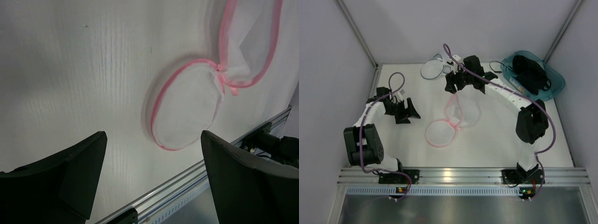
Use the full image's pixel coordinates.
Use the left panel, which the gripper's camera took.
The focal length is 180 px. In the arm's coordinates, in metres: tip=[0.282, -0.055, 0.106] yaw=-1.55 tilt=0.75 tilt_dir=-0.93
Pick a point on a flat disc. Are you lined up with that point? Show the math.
Flat disc: pixel (186, 112)
Spot straight below the gripper: (104, 99)
Error right in the image ≈ 0.155 m
Error up in the image ≈ -0.067 m
Image right, in the arm's axes = (cos(yaw), sin(yaw)) = (cos(-1.55), sin(-1.55)) = (0.021, -1.000)
Image up, in the arm's axes = (-sin(yaw), cos(yaw)) = (1.000, 0.021)
Move = error right × image right + error up × image up = 0.155 × (0.021, -1.000) + (-0.067) × (1.000, 0.021) = (-0.064, -0.156) m
Target = tip + move = (0.282, -0.055) + (-0.064, -0.156) = (0.218, -0.211) m
Length of the move = √((-0.064)² + (-0.156)²) = 0.169 m
Lined up (within 0.02 m)? 0.169 ≥ 0.02, so no
